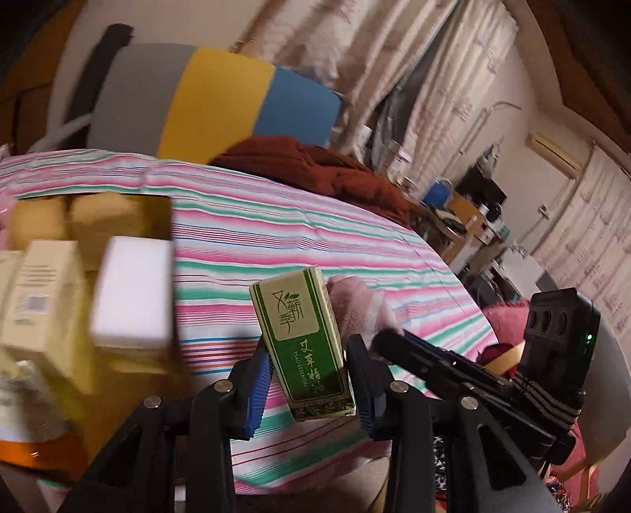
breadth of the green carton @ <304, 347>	0.03 meters
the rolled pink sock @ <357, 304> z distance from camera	0.15 meters
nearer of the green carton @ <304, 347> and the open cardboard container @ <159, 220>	The green carton
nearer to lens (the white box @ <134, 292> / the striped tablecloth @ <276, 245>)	The white box
